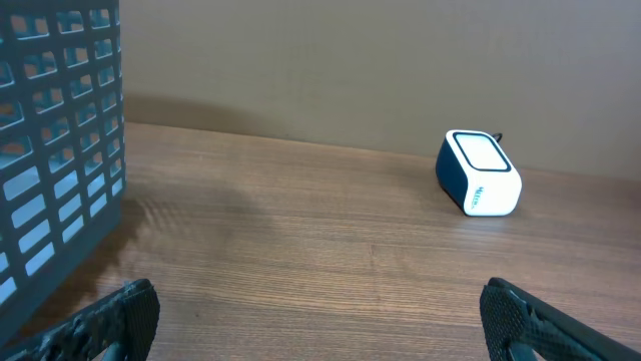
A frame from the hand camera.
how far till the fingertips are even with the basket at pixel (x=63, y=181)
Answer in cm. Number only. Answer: 15.4
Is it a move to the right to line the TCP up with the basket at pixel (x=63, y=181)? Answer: No
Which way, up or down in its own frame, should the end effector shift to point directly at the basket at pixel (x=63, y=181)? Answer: down
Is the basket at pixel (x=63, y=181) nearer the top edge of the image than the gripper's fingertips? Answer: Yes
